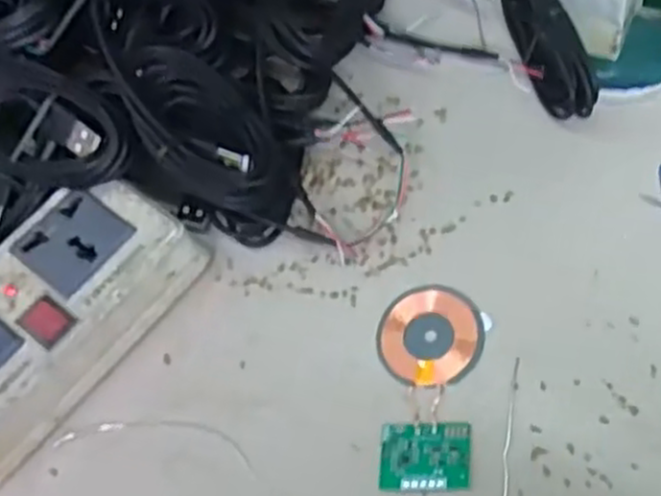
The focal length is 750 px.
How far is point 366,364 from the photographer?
0.979 feet

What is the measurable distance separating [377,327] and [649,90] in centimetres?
15.9

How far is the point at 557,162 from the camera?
31.7cm

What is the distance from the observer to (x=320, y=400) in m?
0.298

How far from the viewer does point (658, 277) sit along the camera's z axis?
0.282 metres

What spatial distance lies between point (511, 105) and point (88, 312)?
0.627 ft

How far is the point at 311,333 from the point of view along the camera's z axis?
31.2cm

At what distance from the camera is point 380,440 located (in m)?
0.283

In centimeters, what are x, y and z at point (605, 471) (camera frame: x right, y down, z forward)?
(9.9, 8.1, 25.5)

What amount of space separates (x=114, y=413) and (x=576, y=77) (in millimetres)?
228

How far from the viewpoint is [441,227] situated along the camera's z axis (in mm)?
315

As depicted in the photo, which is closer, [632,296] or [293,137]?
[632,296]

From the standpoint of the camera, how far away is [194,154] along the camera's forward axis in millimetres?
311

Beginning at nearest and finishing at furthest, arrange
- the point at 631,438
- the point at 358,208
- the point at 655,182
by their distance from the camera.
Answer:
the point at 631,438 → the point at 655,182 → the point at 358,208

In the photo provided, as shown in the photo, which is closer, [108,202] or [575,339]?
[575,339]

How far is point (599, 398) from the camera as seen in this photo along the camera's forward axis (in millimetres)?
268

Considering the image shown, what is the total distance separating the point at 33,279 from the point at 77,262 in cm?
1.8

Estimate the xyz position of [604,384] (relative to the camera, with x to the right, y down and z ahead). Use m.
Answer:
(0.103, 0.051, 0.269)

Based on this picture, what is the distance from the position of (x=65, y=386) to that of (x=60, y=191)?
0.257 feet

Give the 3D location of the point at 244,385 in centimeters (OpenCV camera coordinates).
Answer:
(-3.3, 5.5, 31.0)

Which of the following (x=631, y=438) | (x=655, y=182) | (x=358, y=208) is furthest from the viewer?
(x=358, y=208)

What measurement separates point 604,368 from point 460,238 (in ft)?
0.266

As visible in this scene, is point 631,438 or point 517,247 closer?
point 631,438
